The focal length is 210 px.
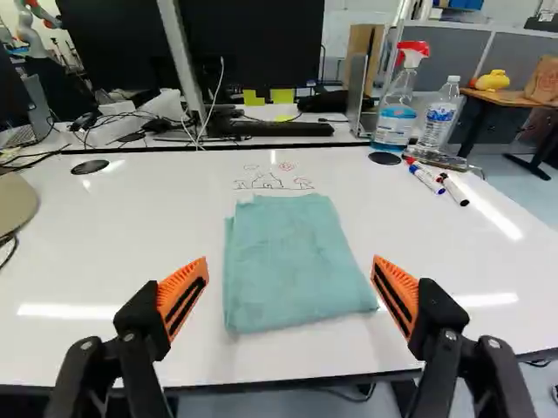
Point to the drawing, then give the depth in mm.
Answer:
(271,180), 508 mm

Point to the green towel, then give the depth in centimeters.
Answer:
(288, 262), 29.8 centimeters

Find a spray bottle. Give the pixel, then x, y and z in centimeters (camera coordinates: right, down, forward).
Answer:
[398,109], at (30.9, -30.0, 57.6)

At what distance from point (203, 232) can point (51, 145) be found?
0.720m

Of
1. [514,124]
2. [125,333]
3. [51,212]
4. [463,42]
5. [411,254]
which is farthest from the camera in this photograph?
[514,124]

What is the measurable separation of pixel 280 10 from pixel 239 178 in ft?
1.620

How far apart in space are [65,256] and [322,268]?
1.280 ft

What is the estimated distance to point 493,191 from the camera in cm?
46.7

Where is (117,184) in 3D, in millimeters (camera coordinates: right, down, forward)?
(-404, -78, 490)

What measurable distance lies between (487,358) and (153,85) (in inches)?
32.74

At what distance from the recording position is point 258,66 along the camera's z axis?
2.138 ft

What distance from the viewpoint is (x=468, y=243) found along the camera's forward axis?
0.342 m

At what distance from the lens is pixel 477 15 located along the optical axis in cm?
378.9

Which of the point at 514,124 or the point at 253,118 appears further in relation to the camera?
the point at 514,124

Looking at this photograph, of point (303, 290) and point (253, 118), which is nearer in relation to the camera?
point (303, 290)

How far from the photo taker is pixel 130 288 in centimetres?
27.1

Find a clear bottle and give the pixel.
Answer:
[438,116]

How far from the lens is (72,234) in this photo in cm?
35.1

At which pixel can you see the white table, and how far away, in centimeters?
(114, 244), 33.6 centimeters

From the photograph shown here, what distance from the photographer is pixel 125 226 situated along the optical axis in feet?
1.214

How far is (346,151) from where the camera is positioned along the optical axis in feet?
2.137

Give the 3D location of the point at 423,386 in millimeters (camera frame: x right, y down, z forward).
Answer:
(56, 69, 83)
